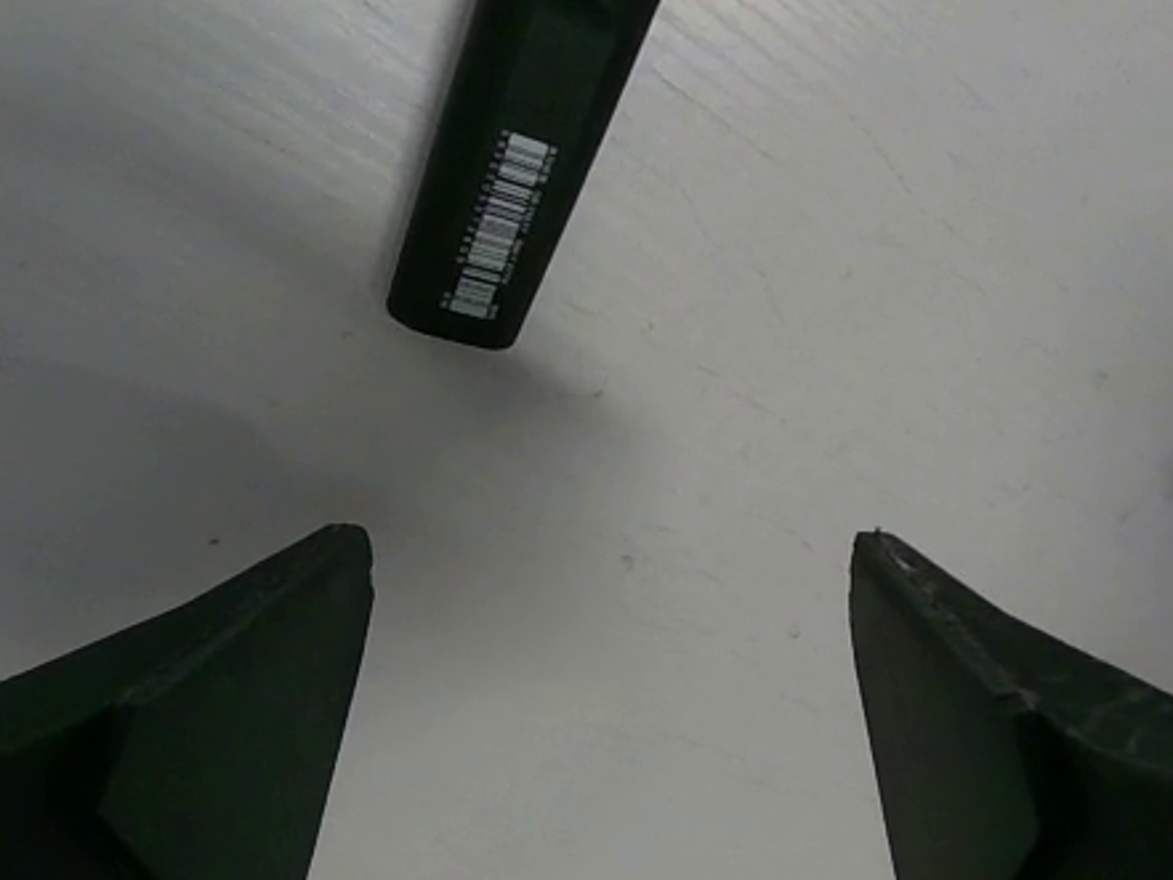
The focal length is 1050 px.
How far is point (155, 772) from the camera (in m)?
0.086
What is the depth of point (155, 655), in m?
0.095
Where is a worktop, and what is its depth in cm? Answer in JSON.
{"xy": [1009, 136], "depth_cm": 21.2}
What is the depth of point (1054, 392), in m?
0.250
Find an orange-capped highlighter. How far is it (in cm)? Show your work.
Position in the image: (543, 107)
Endpoints: (468, 19), (625, 78)
Size in pixels = sqrt((625 - 468)**2 + (78 - 19)**2) = 168 px
Real size ~ 2.6 cm
Depth = focal length * real size / size in pixels = 1050 * 2.6 / 168 = 16.2 cm
